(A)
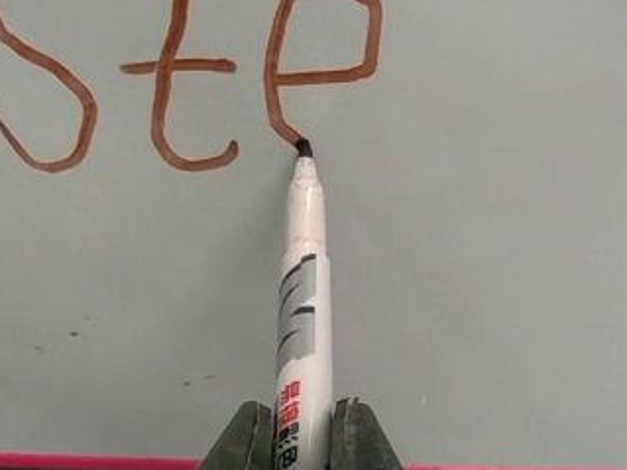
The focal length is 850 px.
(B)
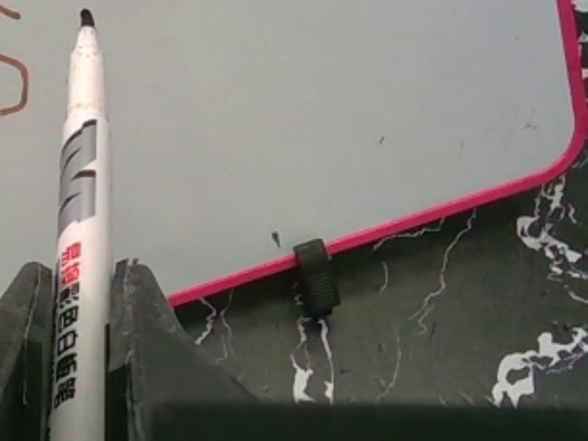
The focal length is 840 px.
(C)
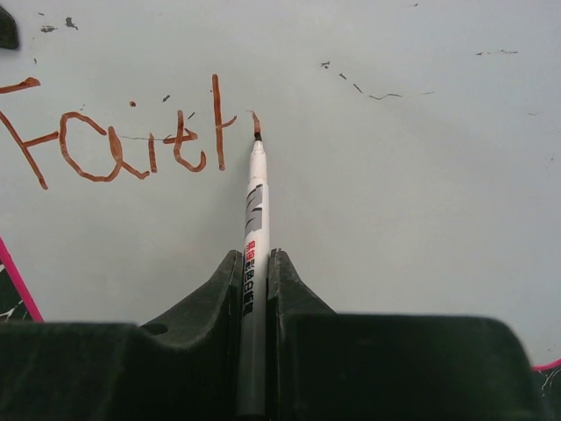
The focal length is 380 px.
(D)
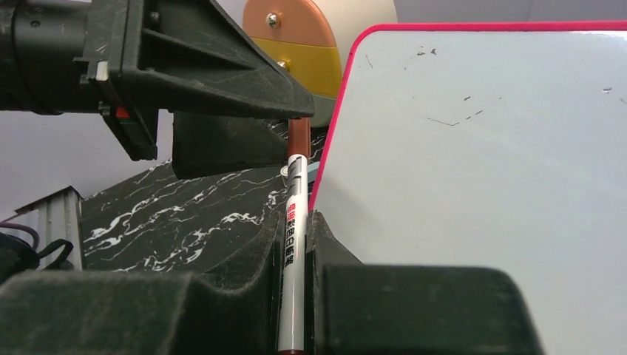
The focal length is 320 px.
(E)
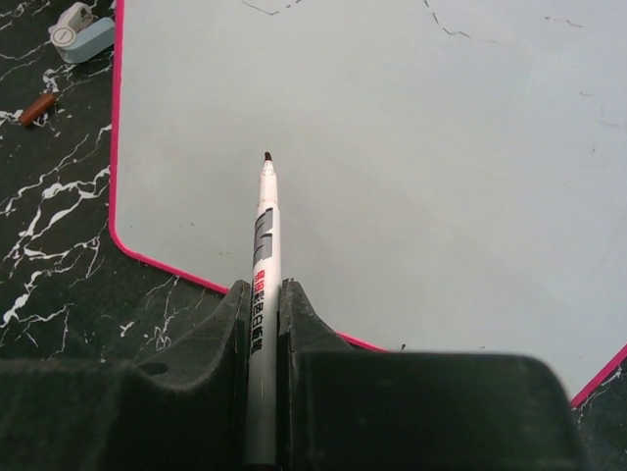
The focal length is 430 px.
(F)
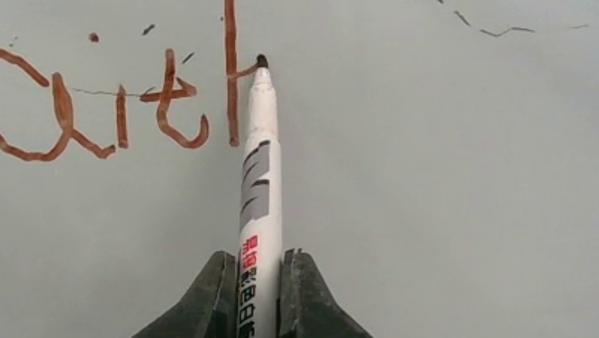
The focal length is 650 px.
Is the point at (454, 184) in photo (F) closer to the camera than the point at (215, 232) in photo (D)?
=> Yes.
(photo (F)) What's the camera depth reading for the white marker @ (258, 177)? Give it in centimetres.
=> 15.9 centimetres.
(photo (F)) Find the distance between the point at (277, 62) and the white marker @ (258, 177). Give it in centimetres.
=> 5.1 centimetres.
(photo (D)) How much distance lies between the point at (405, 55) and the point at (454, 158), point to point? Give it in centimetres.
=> 9.4 centimetres.
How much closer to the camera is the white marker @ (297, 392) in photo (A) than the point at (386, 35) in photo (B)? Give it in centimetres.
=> 20.9 centimetres.
